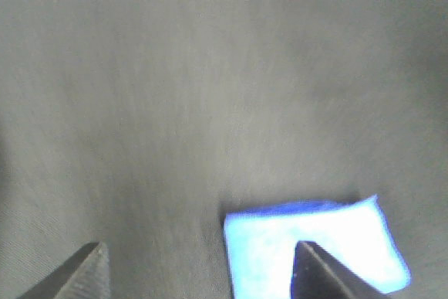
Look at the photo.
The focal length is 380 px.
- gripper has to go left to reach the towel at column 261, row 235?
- No
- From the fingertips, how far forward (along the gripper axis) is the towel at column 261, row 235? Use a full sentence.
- The fingertips would draw even with the towel at column 261, row 235 after a forward move of 22.5 cm.
